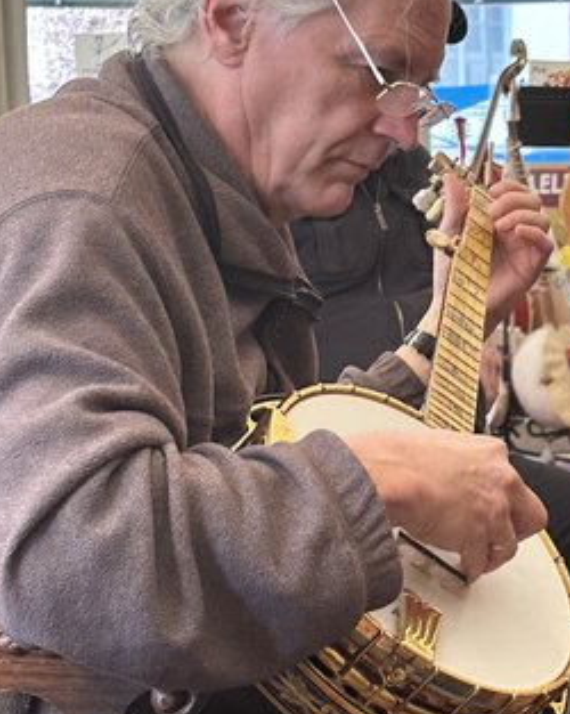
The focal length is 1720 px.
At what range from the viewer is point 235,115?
1333 mm

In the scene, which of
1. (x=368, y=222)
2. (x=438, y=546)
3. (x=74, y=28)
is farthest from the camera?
(x=74, y=28)

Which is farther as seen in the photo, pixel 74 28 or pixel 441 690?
pixel 74 28

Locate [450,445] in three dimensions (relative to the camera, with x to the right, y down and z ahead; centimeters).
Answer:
(11, 6, 117)

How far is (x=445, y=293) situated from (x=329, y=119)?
0.35 m

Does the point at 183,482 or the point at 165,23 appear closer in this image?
the point at 183,482

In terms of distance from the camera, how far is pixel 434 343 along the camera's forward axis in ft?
5.66

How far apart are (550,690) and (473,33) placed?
27.9 ft

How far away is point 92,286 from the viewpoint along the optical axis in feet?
3.52

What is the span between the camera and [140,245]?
45.2 inches

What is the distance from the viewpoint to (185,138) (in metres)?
1.31

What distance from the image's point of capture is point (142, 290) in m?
1.13

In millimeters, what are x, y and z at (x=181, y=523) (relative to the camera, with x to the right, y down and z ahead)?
(-61, 98, 1012)

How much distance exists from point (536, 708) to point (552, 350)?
11.0 feet

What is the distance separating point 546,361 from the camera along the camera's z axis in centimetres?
453

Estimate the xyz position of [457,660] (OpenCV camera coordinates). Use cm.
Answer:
(12, 21, 121)

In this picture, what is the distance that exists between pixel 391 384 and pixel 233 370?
0.43m

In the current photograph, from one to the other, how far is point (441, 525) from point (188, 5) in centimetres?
46

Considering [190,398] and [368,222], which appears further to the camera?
[368,222]

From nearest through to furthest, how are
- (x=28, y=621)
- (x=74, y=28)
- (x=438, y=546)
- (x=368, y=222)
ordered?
1. (x=28, y=621)
2. (x=438, y=546)
3. (x=368, y=222)
4. (x=74, y=28)

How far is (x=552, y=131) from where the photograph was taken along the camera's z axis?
656 centimetres

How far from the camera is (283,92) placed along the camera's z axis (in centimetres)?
133

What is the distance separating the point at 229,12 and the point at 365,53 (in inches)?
4.3
